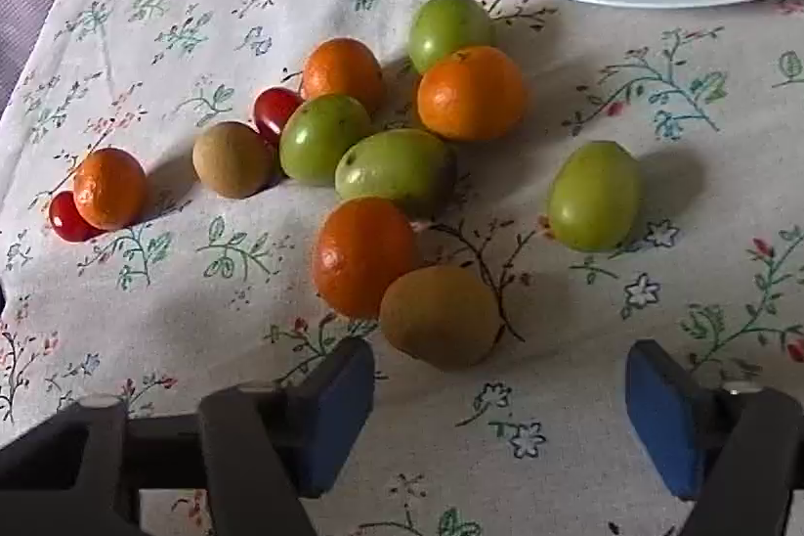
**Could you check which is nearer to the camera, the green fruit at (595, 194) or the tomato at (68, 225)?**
The green fruit.

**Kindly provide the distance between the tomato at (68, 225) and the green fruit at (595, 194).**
About 22 cm.

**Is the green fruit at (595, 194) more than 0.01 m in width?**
Yep.

